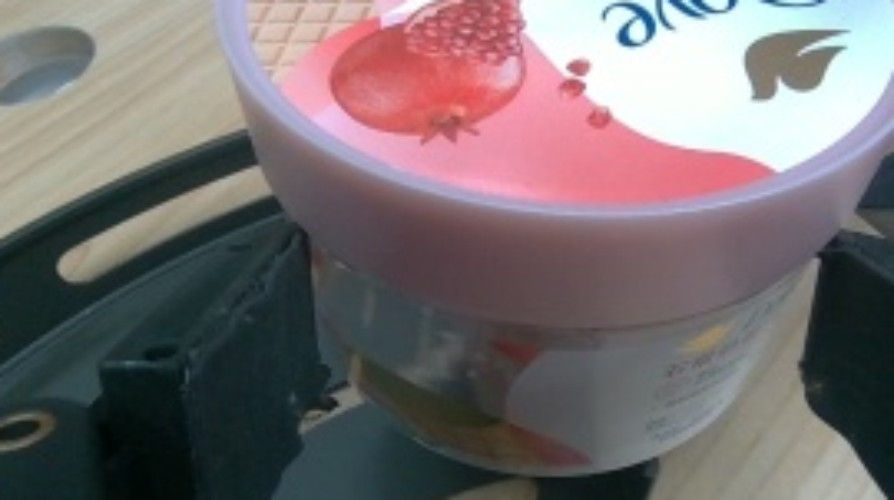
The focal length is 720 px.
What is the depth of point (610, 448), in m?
0.10
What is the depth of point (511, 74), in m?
0.08
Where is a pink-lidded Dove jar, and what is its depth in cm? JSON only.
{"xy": [581, 51], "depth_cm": 8.1}
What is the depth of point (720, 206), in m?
0.07
